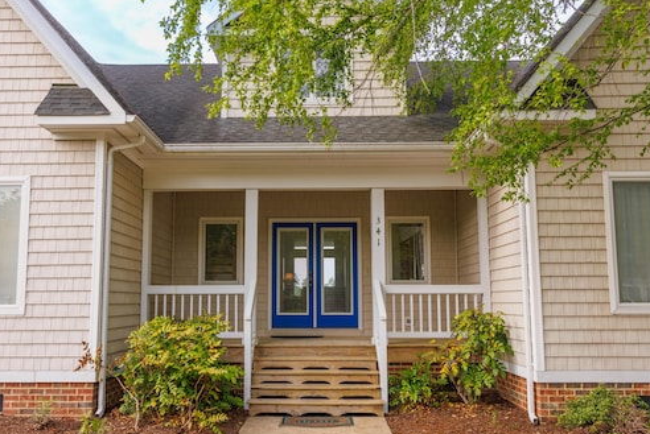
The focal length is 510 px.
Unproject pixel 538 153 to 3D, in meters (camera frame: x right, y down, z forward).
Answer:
(2.15, -0.63, 5.24)

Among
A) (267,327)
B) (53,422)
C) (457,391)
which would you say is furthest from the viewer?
(267,327)

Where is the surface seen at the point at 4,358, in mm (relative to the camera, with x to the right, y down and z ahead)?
(-3799, 1676, 5791)

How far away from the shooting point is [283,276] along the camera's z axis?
9.22 metres

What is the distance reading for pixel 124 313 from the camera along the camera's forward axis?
21.8 feet

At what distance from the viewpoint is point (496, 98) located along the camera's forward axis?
209 inches

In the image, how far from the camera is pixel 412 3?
235 inches

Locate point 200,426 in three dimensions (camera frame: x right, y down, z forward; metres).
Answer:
(-1.36, 2.28, 5.36)

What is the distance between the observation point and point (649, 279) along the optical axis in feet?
20.0

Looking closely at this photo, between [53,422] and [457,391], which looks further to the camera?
[457,391]

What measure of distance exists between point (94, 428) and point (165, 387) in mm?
847

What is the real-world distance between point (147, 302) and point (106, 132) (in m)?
2.57

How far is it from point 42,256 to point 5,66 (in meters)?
2.46

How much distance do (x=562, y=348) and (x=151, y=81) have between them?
874cm

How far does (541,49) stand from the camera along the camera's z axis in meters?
5.92

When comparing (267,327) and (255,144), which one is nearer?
(255,144)

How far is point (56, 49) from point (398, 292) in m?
5.42

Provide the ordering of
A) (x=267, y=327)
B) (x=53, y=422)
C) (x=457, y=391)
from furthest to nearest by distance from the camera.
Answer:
(x=267, y=327) → (x=457, y=391) → (x=53, y=422)

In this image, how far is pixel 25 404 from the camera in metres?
5.75

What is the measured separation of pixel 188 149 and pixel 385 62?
123 inches

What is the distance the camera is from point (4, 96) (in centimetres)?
624

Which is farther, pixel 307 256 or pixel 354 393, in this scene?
pixel 307 256

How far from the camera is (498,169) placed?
17.4 ft
